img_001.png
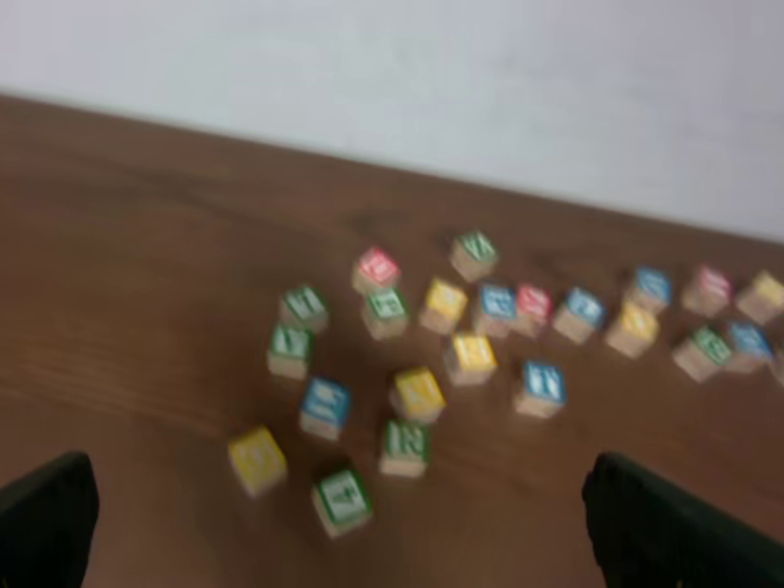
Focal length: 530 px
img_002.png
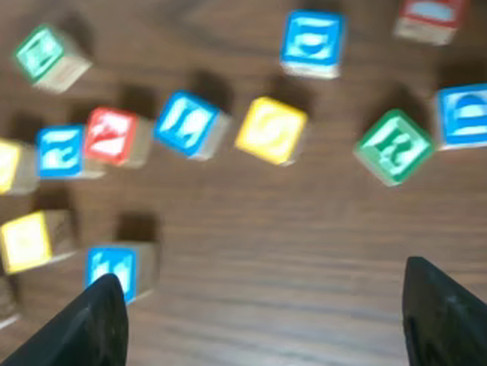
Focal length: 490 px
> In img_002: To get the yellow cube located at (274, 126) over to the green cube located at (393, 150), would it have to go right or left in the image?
right
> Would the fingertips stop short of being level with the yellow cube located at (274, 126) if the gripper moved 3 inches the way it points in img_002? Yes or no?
yes
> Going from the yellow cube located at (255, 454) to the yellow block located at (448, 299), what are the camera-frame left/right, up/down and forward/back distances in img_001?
right 6 inches; up 4 inches; forward 4 inches
